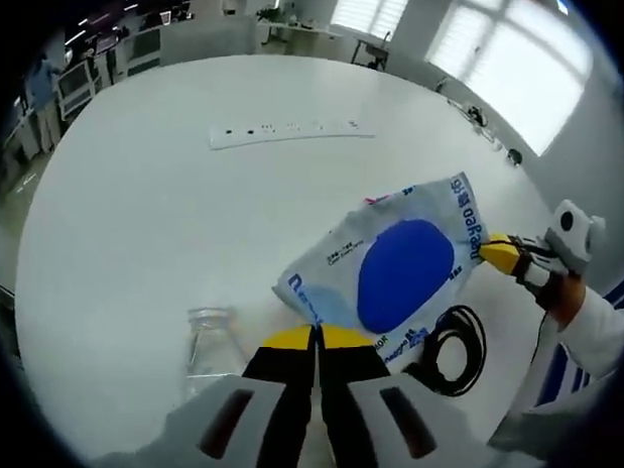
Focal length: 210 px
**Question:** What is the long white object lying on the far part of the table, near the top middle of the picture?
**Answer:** A power strip

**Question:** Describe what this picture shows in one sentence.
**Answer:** A gripper with yellow tips reaches over a white table in an office, where a second gripper holds a blue-and-white packet near a clear glass container, a coiled black cable and a white power strip.

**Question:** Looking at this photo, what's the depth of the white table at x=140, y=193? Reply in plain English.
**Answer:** The camera is 8 inches from the white table at x=140, y=193.

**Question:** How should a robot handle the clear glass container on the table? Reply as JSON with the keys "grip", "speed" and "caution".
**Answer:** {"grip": "gentle but secure, around the sides", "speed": "slow", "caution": "it may break if squeezed hard, knocked over or dropped"}

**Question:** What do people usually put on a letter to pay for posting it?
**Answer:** A postage stamp

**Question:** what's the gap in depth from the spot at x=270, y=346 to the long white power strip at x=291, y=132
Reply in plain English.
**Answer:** 9 inches farther.

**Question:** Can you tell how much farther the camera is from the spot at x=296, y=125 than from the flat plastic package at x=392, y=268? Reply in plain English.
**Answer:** The spot at x=296, y=125 is farther by 7 inches.

